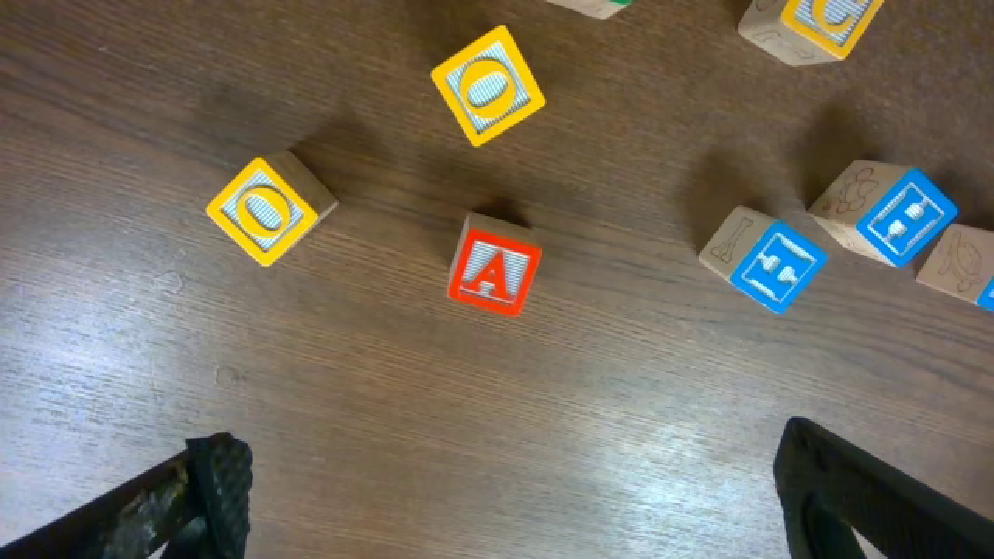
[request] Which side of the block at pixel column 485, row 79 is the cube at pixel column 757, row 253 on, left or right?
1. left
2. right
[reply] 2
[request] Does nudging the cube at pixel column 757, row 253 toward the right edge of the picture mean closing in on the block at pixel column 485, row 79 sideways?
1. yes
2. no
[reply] 2
